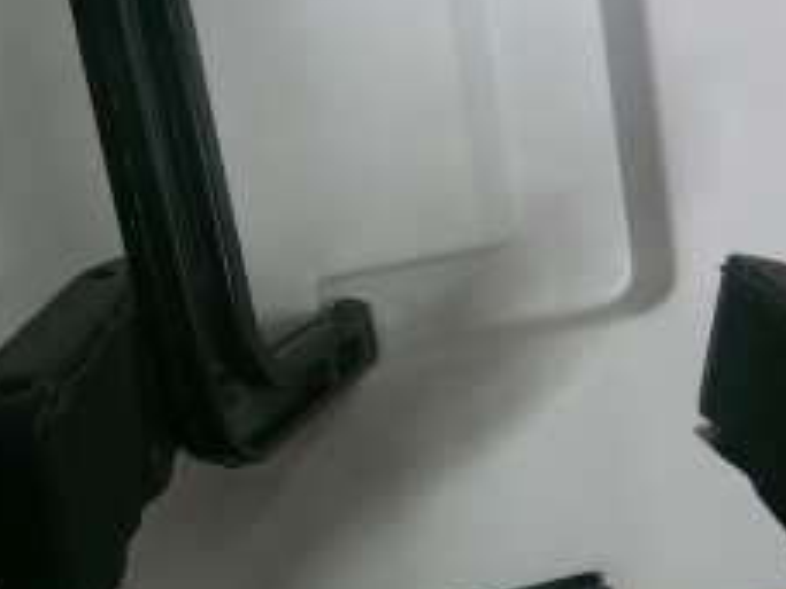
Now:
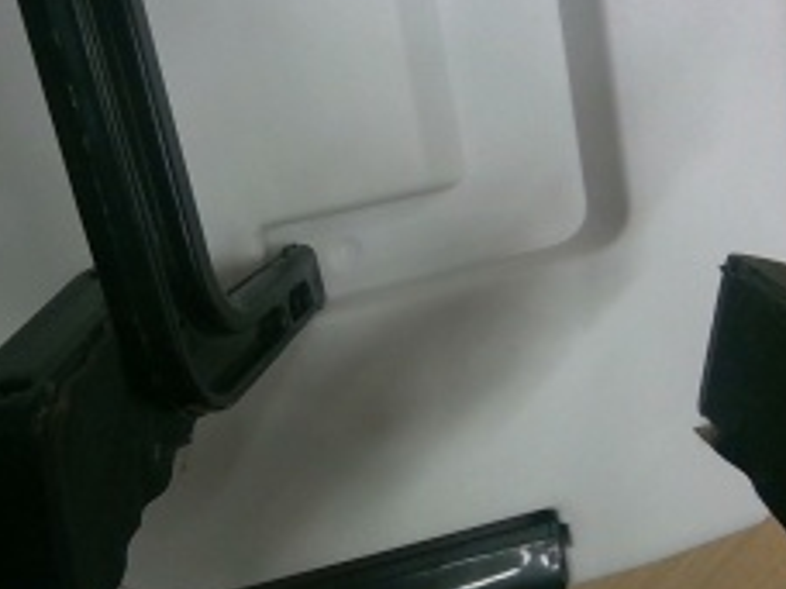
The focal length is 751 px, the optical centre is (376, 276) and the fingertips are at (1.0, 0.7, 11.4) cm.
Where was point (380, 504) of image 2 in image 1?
[421, 563]
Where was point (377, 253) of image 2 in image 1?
[431, 310]
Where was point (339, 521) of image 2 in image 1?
[378, 579]
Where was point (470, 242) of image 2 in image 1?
[522, 300]
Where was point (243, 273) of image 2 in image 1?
[292, 327]
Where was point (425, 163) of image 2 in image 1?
[479, 221]
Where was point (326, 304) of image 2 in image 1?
[379, 360]
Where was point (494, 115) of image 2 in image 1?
[545, 168]
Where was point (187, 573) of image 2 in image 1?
out of view
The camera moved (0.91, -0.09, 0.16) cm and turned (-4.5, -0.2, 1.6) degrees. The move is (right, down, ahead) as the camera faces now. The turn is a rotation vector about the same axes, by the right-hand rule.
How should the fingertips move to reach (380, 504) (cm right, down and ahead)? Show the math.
Match in image 1: (421, 563)
Lens distortion: small
Corrected for the turn = (421, 563) rotated by (4.5, 0.2, -1.6) degrees = (429, 496)
Shift in x = 429 − 380 = 49 px
Pixels from centre = 429 − 376 = 53 px
Depth = (focal length × move right − pixels from centre × move ahead) ÷ shift = (751 × 0.91 − 53 × 0.16) ÷ 49 = (683.41 − 8.48) ÷ 49 = 674.93 ÷ 49 = 13.8 cm
Right of the camera = (x − centre x) × depth ÷ focal length = (380 − 376) × 13.8 ÷ 751 = 0.1 cm
Down from the camera = (y − centre y) × depth ÷ focal length = (504 − 276) × 13.8 ÷ 751 = 4.2 cm
From the fingertips = (right, down, depth) − fingertips = (0.1, 4.2, 13.8) − (1.0, 0.7, 11.4) = (-0.9, 3.5, 2.4) cm
If I closed now, would that point be between the fingertips? no
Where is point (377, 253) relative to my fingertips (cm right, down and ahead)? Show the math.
Match in image 1: (431, 310)
Lens distortion: small
Corrected for the turn = (431, 310) rotated by (4.5, 0.2, -1.6) degrees = (434, 249)
Shift in x = 434 − 377 = 57 px
Pixels from centre = 434 − 376 = 58 px
Depth = (focal length × move right − pixels from centre × move ahead) ÷ shift = (751 × 0.91 − 58 × 0.16) ÷ 57 = (683.41 − 9.28) ÷ 57 = 674.13 ÷ 57 = 11.8 cm
Right of the camera = (x − centre x) × depth ÷ focal length = (377 − 376) × 11.8 ÷ 751 = 0.0 cm
Down from the camera = (y − centre y) × depth ÷ focal length = (253 − 276) × 11.8 ÷ 751 = -0.4 cm
From the fingertips = (right, down, depth) − fingertips = (0.0, -0.4, 11.8) − (1.0, 0.7, 11.4) = (-1.0, -1.1, 0.4) cm
If I closed now, would that point be between the fingertips? maybe
